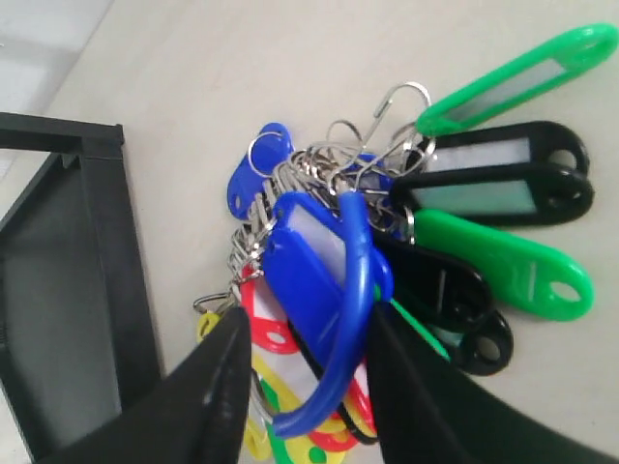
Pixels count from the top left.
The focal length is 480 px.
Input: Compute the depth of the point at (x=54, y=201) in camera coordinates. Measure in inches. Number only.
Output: 12.8
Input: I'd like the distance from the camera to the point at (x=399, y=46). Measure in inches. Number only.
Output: 6.1
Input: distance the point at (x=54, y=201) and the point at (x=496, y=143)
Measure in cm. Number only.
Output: 29.9
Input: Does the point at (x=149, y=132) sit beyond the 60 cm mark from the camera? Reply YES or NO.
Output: NO.
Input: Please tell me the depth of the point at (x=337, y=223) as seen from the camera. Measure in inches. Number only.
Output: 5.3
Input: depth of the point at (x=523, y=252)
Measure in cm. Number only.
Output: 11.2
